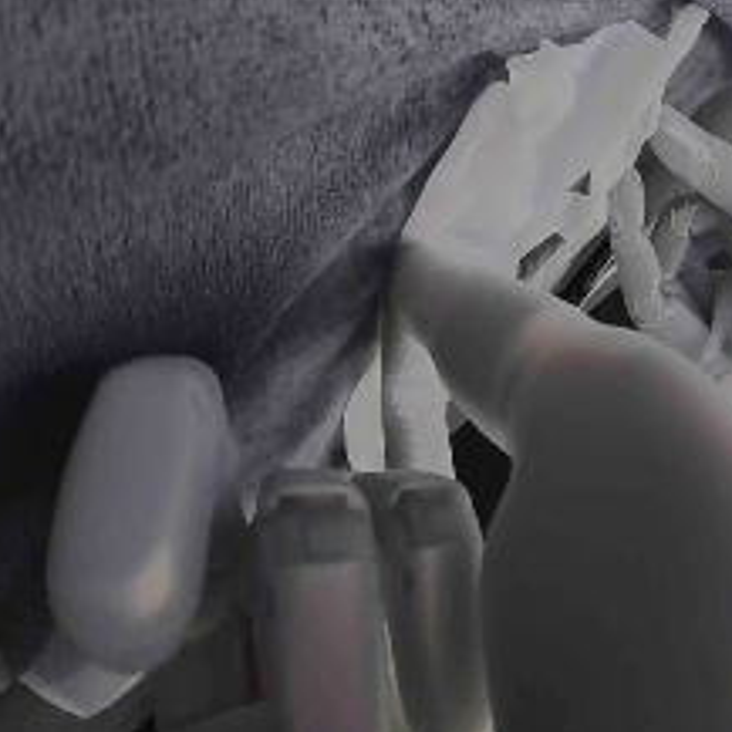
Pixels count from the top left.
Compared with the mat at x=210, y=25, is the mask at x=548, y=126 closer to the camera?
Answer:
no
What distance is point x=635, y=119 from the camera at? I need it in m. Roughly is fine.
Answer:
approximately 0.14 meters
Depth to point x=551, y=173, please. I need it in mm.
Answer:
approximately 135 millimeters
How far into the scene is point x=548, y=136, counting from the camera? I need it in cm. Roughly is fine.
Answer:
approximately 12 centimeters
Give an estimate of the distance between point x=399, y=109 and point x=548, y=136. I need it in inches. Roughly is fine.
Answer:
approximately 2 inches
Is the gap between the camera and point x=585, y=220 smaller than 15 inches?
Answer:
yes
